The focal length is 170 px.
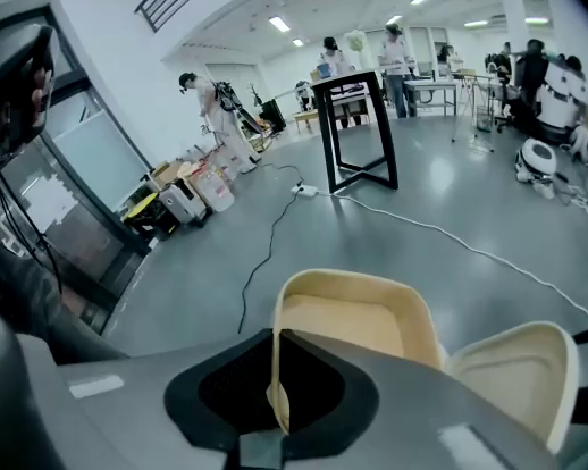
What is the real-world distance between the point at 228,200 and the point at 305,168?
2.977 feet

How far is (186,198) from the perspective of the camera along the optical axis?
4.941 ft

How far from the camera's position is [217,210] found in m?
1.810

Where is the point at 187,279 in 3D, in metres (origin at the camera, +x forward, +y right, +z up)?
(1.229, -0.870, -0.362)

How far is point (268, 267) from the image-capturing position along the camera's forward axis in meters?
1.010

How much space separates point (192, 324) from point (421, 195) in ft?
5.296

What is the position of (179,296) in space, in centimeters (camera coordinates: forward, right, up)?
(111.0, -87.7, -47.2)

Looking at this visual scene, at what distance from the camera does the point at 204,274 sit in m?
1.195

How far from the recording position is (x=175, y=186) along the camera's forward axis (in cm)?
139.4

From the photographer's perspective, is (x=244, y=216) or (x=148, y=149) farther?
(x=148, y=149)

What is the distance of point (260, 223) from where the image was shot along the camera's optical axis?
1.374 meters

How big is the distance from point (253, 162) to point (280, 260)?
1.915 metres

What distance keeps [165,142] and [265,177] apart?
1697 mm

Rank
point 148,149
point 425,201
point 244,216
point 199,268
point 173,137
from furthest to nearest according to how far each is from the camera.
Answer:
point 173,137 → point 148,149 → point 244,216 → point 199,268 → point 425,201

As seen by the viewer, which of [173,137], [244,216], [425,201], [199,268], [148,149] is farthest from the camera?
[173,137]

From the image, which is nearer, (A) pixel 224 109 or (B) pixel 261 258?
(B) pixel 261 258

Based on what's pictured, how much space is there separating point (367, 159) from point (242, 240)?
1.311 m

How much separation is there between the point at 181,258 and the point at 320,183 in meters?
1.519

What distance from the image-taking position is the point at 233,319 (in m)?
0.836

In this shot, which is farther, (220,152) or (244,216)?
(220,152)

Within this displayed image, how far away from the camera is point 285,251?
1.046 metres

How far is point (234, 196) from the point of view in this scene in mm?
2009

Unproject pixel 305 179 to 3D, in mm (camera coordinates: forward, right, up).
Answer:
(1594, 115, 519)
